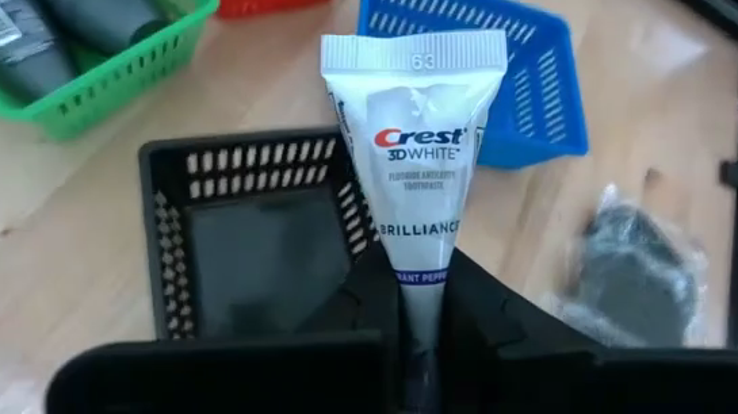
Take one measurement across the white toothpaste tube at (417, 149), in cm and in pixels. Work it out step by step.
Physical size ≈ 5.9 cm
Edge pixels: (413, 35), (425, 351)
Size in the image = √((425 - 413)² + (351 - 35)²) = 316 px
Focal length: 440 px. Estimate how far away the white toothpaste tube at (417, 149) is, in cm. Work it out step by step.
Distance = focal length × physical size / size in the image = 440 × 5.9 / 316 = 8.2 cm
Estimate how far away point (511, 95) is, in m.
0.358
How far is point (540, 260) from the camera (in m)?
0.307
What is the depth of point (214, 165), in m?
0.225
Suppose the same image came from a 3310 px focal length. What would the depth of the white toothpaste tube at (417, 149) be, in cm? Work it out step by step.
Distance = focal length × physical size / size in the image = 3310 × 5.9 / 316 = 61.8 cm
